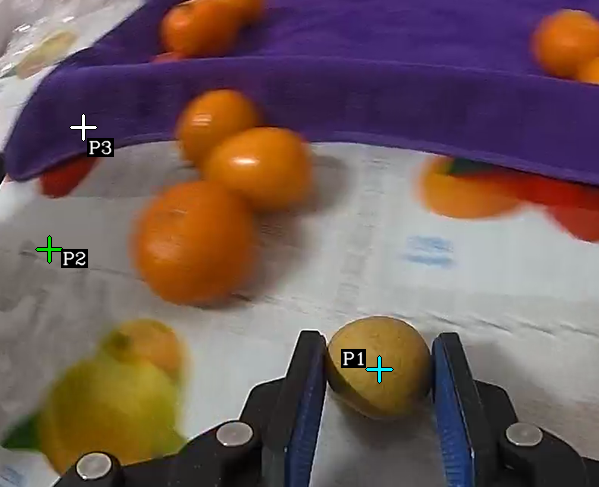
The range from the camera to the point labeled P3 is 8.8 in.
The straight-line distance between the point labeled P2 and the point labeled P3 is 2.8 in.
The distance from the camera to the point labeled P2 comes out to 7.6 in.
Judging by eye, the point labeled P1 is 4.0 in from the camera.
